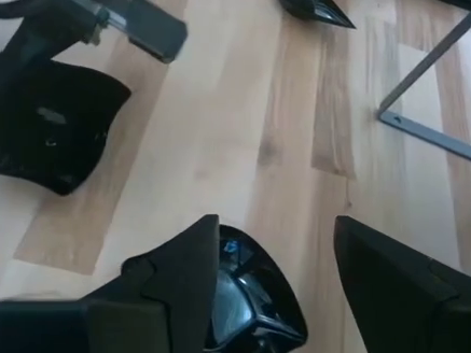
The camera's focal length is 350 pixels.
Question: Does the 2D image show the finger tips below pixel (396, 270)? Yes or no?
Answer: No.

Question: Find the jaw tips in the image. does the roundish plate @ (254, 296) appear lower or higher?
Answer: Lower.

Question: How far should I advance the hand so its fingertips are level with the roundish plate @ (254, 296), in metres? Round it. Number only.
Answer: 0.07

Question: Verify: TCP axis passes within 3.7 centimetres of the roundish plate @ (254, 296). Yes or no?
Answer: No.

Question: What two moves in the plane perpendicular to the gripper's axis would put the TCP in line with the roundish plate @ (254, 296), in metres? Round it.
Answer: left: 0.01 / down: 0.08

